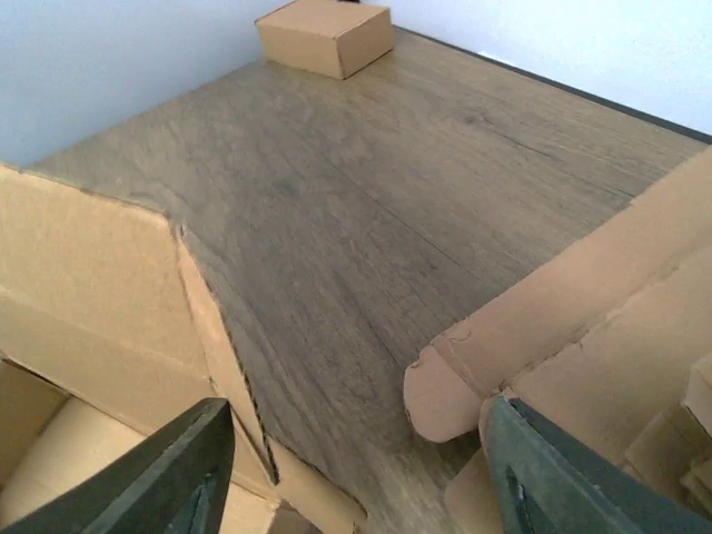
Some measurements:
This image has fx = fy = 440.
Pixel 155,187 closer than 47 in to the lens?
yes

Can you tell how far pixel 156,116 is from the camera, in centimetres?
about 60.4 cm

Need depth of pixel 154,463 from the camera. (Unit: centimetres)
about 6.4 cm

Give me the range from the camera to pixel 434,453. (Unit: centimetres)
about 23.0 cm

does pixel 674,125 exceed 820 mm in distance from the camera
no

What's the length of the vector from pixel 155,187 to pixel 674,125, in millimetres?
about 509 mm

